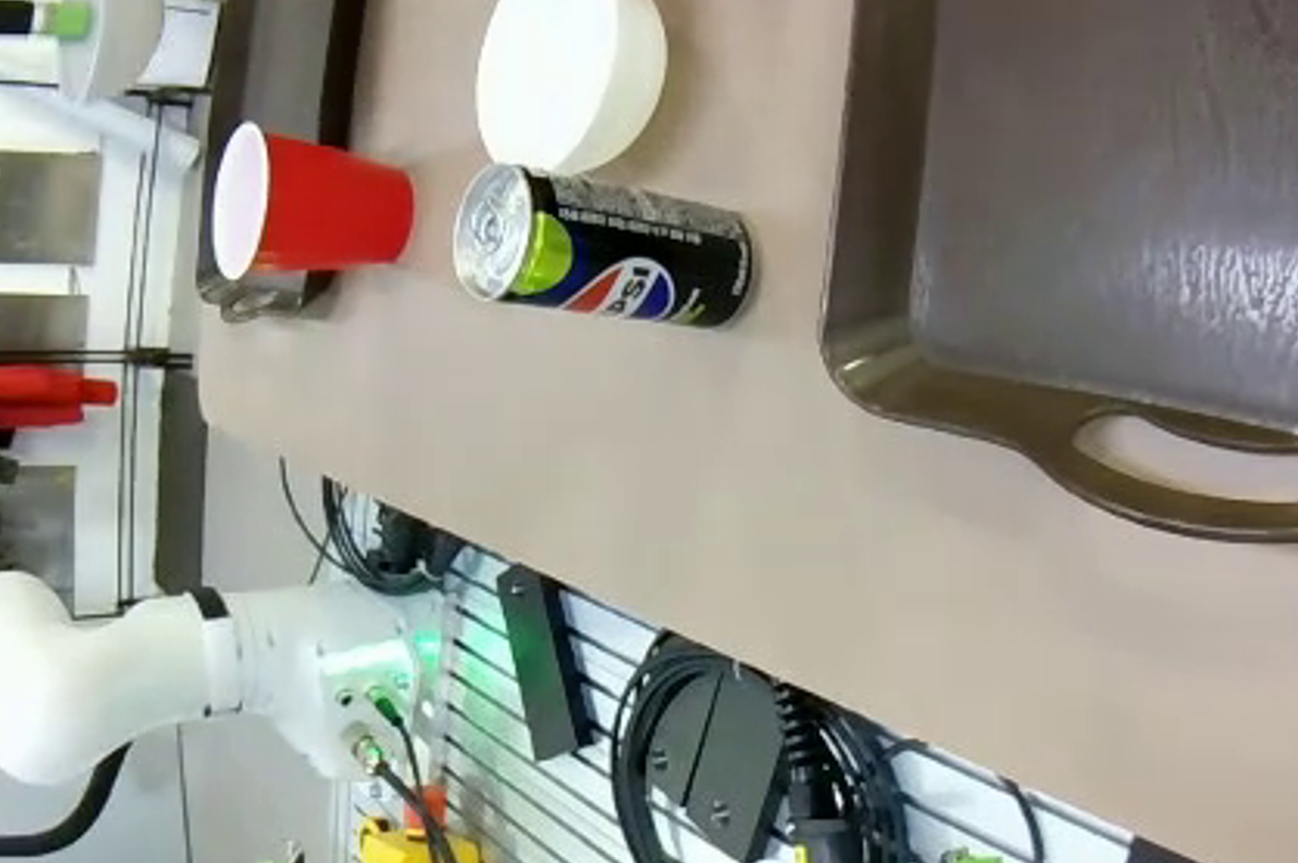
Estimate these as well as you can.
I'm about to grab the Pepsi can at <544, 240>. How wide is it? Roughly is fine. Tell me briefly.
Somewhere near 5 centimetres.
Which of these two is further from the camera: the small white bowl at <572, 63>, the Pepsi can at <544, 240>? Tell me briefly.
Farther: the small white bowl
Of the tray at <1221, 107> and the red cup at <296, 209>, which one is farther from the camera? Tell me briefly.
The red cup, I'd say.
